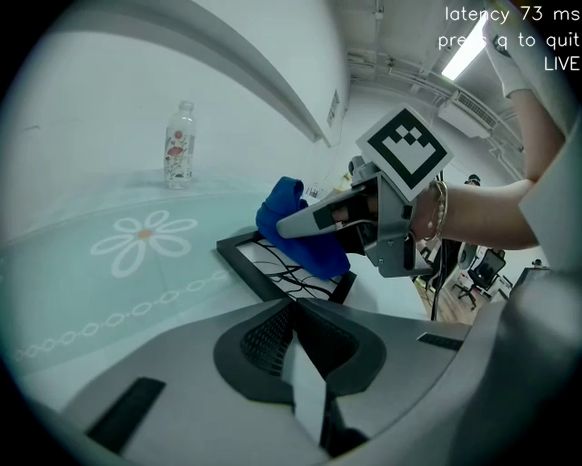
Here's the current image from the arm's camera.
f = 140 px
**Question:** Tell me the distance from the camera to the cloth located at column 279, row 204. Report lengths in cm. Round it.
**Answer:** 16 cm.

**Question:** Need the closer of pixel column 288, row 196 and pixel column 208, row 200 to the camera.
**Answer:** Pixel column 288, row 196.

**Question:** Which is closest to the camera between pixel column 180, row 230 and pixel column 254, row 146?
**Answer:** Pixel column 180, row 230.

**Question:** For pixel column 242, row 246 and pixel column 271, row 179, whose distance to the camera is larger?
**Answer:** Pixel column 271, row 179.

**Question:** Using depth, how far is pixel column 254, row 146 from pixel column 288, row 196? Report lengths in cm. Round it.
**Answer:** 107 cm.

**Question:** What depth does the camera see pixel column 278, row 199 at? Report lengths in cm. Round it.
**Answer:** 16 cm.

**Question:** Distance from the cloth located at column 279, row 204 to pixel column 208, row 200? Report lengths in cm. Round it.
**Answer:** 22 cm.

